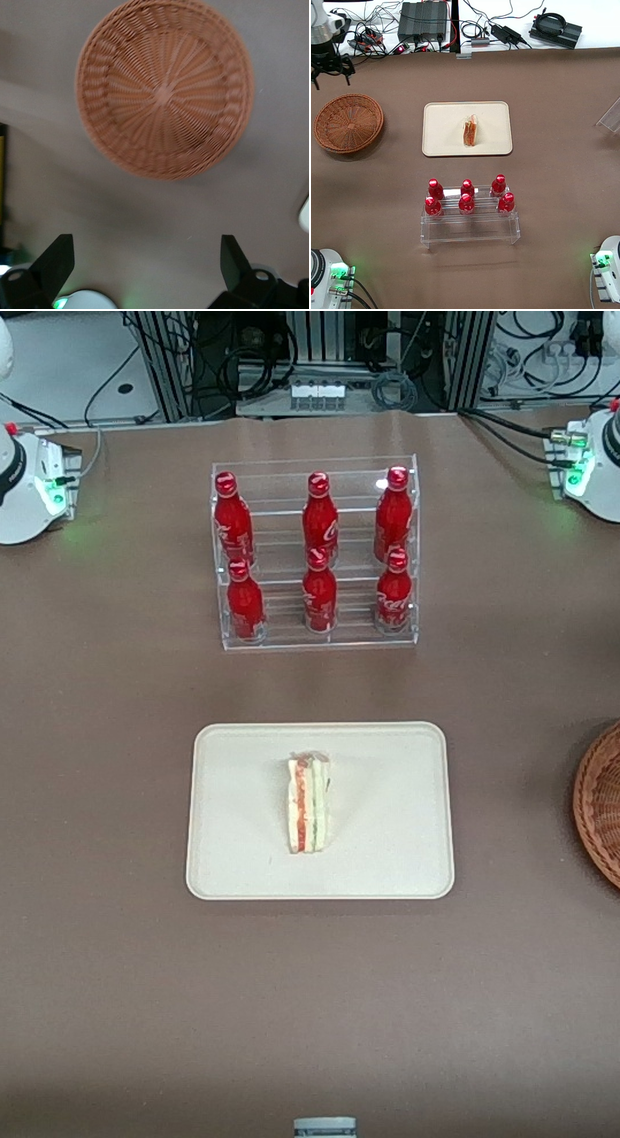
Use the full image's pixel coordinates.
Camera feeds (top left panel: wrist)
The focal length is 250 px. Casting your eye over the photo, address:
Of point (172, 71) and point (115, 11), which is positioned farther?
point (172, 71)

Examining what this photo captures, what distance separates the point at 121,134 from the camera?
18.94 inches

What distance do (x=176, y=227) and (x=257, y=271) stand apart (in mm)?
441

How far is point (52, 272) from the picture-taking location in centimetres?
12.3

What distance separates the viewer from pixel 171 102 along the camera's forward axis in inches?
17.57

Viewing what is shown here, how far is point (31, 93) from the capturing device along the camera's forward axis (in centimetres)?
51.7

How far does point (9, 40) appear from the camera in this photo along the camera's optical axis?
496 mm

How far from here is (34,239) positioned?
62.6 cm

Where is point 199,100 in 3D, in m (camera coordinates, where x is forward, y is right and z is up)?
(0.435, 0.079, 0.094)

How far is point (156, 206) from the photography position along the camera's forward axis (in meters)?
0.526

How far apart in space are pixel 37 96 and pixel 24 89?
0.029m

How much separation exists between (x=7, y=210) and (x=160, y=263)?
0.389 m

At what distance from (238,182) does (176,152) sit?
13.3 centimetres

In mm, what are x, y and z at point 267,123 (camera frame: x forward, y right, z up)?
(429, 200, 55)

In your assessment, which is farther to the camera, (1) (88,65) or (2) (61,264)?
(1) (88,65)

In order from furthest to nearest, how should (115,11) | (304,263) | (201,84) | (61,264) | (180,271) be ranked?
(180,271)
(304,263)
(201,84)
(115,11)
(61,264)

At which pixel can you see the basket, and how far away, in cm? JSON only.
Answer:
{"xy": [164, 90], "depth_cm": 44.3}

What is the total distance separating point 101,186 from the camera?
542 mm
